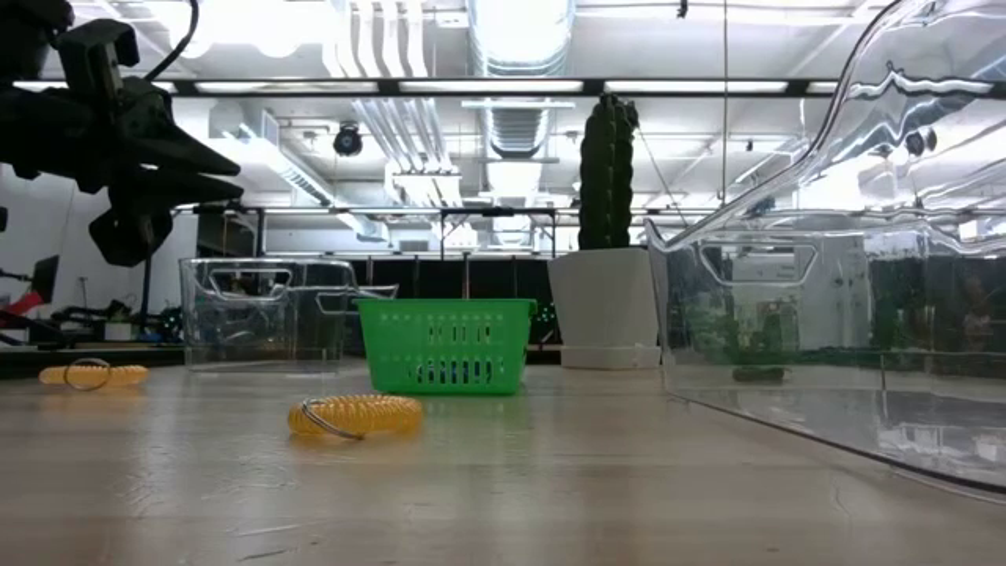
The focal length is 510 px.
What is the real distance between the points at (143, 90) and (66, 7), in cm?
7.3
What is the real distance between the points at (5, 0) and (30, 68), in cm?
4.9
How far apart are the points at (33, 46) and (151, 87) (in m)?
0.07
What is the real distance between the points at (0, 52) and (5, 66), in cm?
0.9
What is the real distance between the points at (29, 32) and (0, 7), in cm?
1.9
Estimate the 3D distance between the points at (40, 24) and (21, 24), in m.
0.01
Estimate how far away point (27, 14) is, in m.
0.37
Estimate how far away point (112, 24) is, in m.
0.35
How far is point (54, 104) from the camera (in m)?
0.37
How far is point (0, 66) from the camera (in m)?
0.37
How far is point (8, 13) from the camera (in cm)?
36.2
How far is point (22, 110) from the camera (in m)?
0.36
